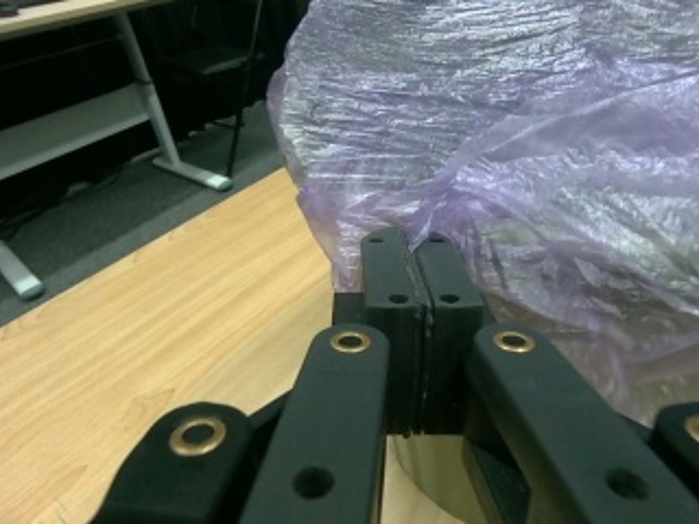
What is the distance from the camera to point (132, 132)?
2103 millimetres

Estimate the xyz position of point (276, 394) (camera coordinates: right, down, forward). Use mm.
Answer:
(-49, 89, 321)

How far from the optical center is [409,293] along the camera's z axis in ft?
0.285

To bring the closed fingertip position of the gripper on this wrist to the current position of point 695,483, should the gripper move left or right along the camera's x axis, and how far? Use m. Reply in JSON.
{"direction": "right", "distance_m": 0.025}

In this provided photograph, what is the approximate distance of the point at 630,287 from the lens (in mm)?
95

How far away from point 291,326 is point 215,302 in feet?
0.251

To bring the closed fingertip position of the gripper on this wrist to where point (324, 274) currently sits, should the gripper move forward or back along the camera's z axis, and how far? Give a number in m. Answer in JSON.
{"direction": "forward", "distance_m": 0.306}

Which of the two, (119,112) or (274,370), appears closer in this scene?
(274,370)

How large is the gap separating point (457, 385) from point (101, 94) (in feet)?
7.416

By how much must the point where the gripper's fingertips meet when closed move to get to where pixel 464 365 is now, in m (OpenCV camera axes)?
(0.007, 0.011, -0.031)

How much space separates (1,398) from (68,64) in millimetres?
1907

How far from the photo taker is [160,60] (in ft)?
6.475

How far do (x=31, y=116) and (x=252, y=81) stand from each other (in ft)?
2.902

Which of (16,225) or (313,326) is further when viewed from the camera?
(16,225)

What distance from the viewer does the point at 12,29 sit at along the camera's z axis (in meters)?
1.238

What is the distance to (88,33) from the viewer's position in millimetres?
1844

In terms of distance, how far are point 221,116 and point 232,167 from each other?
0.423 metres

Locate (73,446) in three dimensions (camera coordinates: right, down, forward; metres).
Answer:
(-0.176, 0.118, 0.306)

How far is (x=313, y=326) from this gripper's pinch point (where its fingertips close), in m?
0.262

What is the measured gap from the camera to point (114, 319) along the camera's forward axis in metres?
0.399

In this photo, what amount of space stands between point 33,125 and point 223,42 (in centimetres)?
91.4

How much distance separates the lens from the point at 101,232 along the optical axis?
1771mm

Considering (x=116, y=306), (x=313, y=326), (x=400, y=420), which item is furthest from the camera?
(x=116, y=306)

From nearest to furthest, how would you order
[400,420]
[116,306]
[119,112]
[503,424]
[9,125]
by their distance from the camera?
[503,424] < [400,420] < [116,306] < [9,125] < [119,112]

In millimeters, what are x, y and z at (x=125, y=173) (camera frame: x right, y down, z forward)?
(-994, -394, 2135)

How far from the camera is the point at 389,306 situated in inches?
3.28
